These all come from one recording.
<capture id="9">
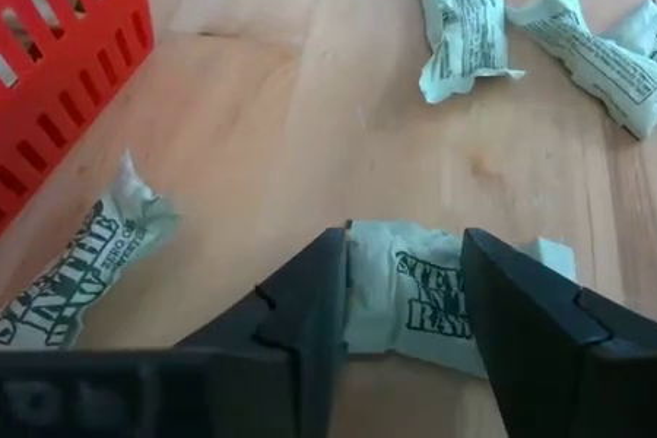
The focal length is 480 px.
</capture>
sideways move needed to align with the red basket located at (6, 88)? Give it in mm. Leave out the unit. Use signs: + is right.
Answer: -80
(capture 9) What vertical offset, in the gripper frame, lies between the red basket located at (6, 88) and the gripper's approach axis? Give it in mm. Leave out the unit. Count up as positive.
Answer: +39
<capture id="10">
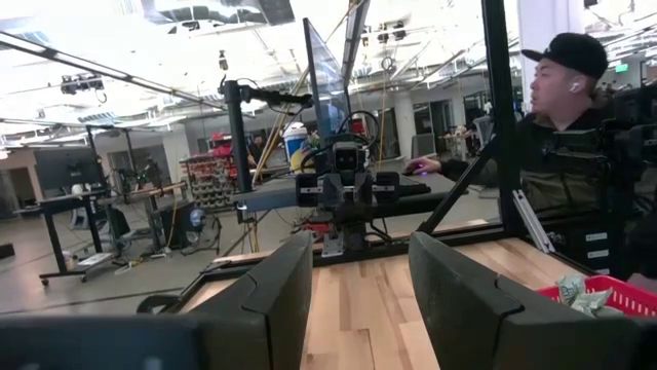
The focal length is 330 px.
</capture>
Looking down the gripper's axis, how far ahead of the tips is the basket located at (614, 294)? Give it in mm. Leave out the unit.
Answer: 199
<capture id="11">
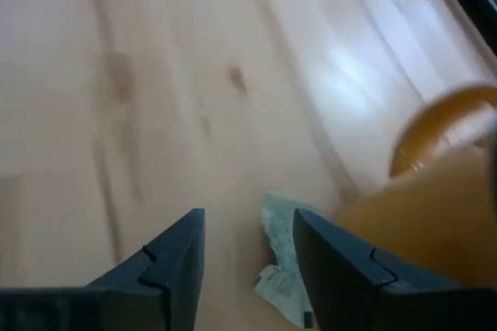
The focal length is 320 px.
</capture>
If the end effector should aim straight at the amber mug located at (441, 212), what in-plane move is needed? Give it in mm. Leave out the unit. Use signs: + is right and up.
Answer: +56, +10
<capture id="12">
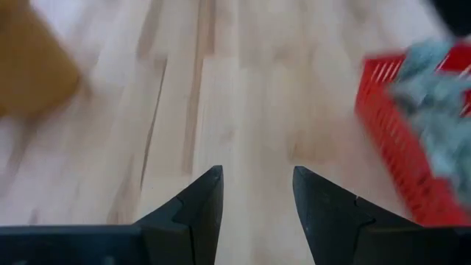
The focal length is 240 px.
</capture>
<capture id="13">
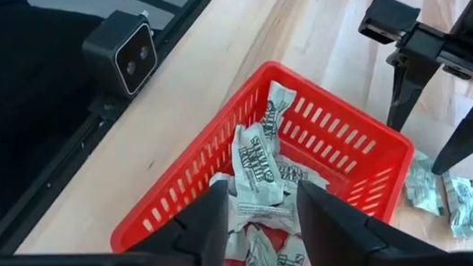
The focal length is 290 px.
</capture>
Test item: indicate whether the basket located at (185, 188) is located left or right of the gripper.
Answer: left
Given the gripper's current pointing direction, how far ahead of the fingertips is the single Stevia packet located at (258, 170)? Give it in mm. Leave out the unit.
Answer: 82
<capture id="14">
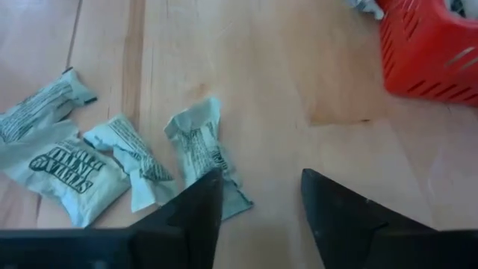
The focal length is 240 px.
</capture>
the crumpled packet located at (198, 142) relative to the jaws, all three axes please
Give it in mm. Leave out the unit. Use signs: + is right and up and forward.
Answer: -31, +12, +13
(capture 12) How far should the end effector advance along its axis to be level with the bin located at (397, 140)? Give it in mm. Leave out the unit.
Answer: 79
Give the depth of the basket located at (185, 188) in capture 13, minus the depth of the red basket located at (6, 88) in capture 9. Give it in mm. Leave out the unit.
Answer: 81
